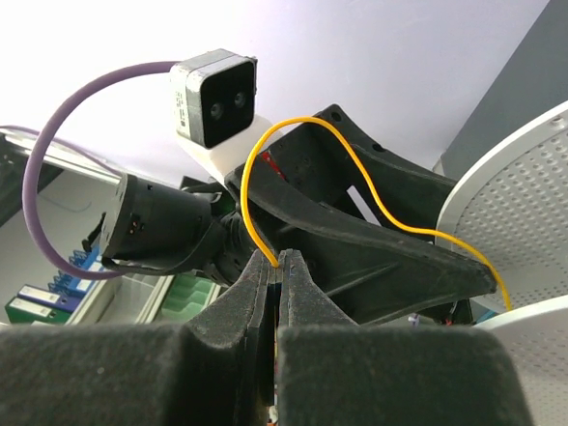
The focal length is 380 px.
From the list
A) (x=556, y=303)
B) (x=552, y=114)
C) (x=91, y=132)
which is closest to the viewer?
(x=556, y=303)

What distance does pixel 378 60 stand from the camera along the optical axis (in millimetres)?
589

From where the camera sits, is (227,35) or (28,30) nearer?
(227,35)

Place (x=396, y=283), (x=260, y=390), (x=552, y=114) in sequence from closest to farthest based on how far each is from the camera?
(x=260, y=390)
(x=552, y=114)
(x=396, y=283)

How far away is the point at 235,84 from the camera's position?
7.96 inches

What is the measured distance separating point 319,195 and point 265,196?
5.1 cm

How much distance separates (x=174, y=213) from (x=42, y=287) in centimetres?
253.3

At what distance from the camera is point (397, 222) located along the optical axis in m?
0.21

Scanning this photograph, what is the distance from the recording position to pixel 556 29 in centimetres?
37.8

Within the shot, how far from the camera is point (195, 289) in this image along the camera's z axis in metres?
2.39

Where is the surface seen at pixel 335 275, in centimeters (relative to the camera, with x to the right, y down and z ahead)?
(2.6, 3.1, 18.9)

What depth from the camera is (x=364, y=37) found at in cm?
56.9

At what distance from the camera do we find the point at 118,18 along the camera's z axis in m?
0.63

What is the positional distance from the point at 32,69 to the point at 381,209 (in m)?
0.79

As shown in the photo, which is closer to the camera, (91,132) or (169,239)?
(169,239)

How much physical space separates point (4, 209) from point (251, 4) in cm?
281.3

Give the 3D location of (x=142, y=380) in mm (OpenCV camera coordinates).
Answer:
(-12, 14, 32)

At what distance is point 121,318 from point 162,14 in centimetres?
211.0

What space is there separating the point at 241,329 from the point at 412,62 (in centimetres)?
60.7

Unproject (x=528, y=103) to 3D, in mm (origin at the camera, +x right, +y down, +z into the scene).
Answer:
(260, -116, 389)

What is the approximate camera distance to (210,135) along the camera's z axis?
0.20 meters

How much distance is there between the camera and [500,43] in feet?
1.75

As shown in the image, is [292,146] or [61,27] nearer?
[292,146]
